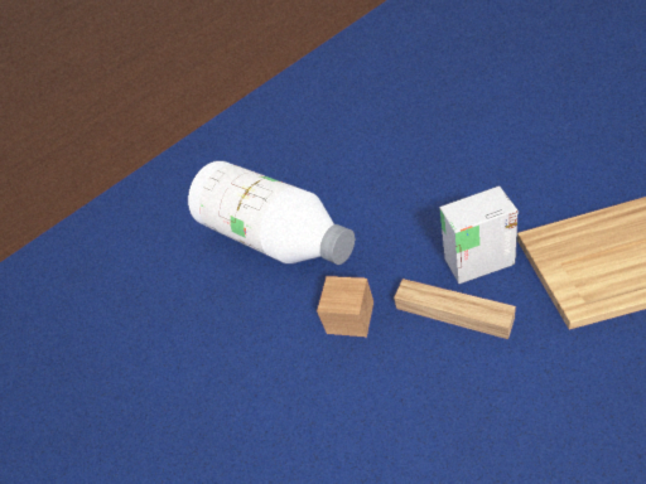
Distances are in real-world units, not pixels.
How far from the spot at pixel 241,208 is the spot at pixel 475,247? Approx. 19 cm.
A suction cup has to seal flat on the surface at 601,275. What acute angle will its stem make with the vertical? Approx. 0°.
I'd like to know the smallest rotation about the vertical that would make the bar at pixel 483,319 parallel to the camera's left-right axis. Approx. 27°.
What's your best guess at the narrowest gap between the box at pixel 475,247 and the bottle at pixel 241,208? Approx. 7 cm.
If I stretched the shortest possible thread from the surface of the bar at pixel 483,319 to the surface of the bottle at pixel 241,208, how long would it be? Approx. 5 cm.
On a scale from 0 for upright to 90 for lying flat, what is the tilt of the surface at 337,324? Approx. 0°.
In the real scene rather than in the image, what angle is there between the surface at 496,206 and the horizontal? Approx. 0°.
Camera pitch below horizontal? Approx. 47°.
